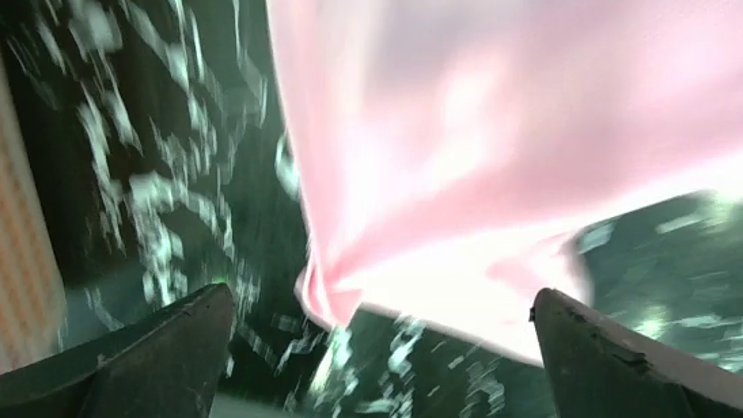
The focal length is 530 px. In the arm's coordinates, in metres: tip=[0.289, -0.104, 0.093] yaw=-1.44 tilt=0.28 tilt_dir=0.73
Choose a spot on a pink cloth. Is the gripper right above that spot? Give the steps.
Pink cloth: at (511, 72)
Going straight down, the gripper lands at: (420, 153)
Offset right in the picture: about 0.031 m
Offset up in the picture: about 0.036 m
Picture right, in the arm's axes = (cos(yaw), sin(yaw)) = (cos(-1.44), sin(-1.44)) = (0.130, -0.991)
Picture up, in the arm's axes = (-sin(yaw), cos(yaw)) = (0.991, 0.130)
Move = offset right * picture right + offset up * picture up = 0.031 * (0.130, -0.991) + 0.036 * (0.991, 0.130) = (0.040, -0.026) m
Goal = tip + move = (0.289, -0.104) + (0.040, -0.026) = (0.329, -0.130) m
Distance to move = sqrt(0.040^2 + (-0.026)^2) = 0.048 m
Lined up (within 0.02 m)? 0.048 >= 0.02, so no
